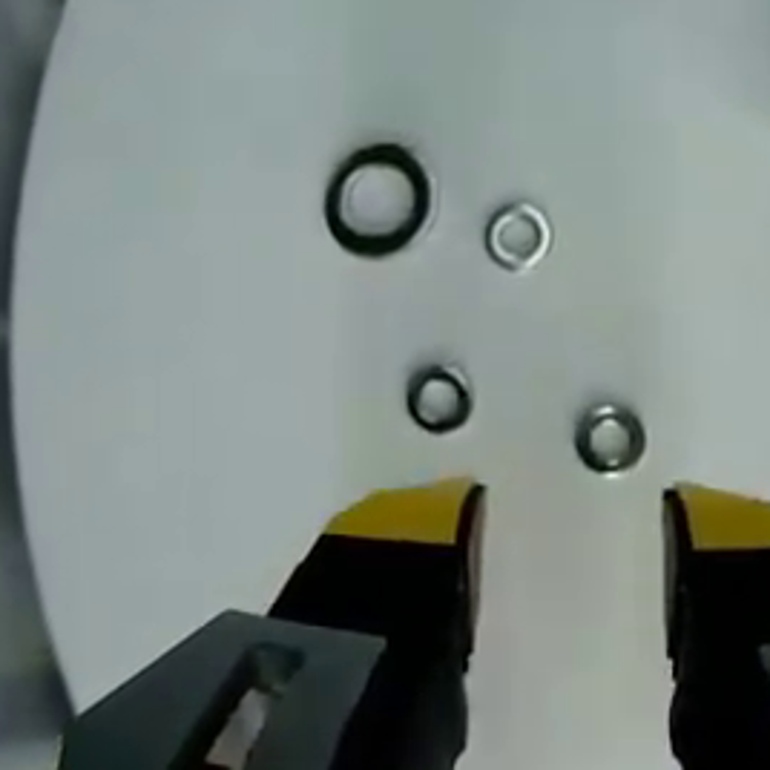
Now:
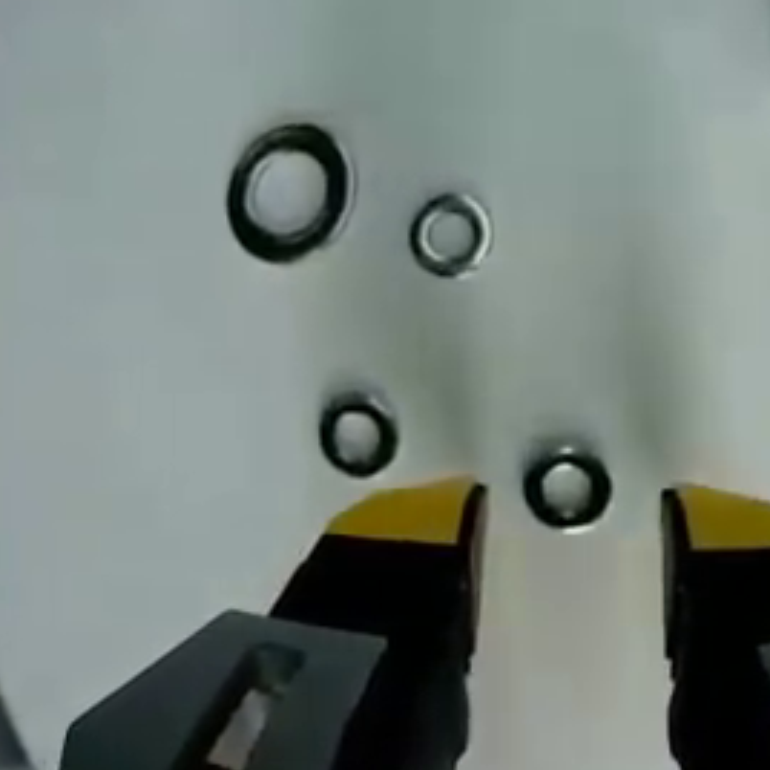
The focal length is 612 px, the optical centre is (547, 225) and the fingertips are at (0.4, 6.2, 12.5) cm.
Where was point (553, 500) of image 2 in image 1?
[599, 449]
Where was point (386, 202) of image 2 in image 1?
[464, 209]
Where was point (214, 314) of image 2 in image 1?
[307, 304]
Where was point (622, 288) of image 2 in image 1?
[652, 287]
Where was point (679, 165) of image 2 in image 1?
[697, 184]
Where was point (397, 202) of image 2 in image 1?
[473, 209]
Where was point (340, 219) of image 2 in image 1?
[425, 222]
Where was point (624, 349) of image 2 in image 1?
[654, 338]
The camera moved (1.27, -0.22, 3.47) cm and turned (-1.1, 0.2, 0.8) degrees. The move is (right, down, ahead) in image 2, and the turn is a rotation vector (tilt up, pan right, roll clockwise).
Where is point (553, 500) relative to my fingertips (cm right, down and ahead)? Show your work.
Match in image 1: (599, 449)
Lens distortion: too large to triangulate
Depth ≈ 12.3 cm
Right of the camera ≈ 0.1 cm
Down from the camera ≈ 5.9 cm
From the fingertips = (right, down, depth) − fingertips = (0.1, 5.9, 12.3) − (0.4, 6.2, 12.5) = (-0.3, -0.3, -0.2) cm
If I closed now, would that point be between the fingertips? yes
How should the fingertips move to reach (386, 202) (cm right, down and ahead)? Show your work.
Match in image 1: (464, 209)
Lens distortion: small
Corrected for the turn = (464, 209) rotated by (1.1, -0.2, -0.8) degrees = (461, 198)
Disparity in x = 461 − 386 = 75 px
Pixels from centre = 461 − 547 = -86 px
Depth = (focal length × move right − pixels from centre × move ahead) ÷ disparity = (612 × 1.27 − (-86) × 3.47) ÷ 75 = (777.24 − (-298.42)) ÷ 75 = 1075.66 ÷ 75 = 14.3 cm
Right of the camera = (x − centre x) × depth ÷ focal length = (386 − 547) × 14.3 ÷ 612 = -3.8 cm
Down from the camera = (y − centre y) × depth ÷ focal length = (202 − 225) × 14.3 ÷ 612 = -0.5 cm
From the fingertips = (right, down, depth) − fingertips = (-3.8, -0.5, 14.3) − (0.4, 6.2, 12.5) = (-4.2, -6.7, 1.8) cm
If I closed now, would that point be between the fingertips? no
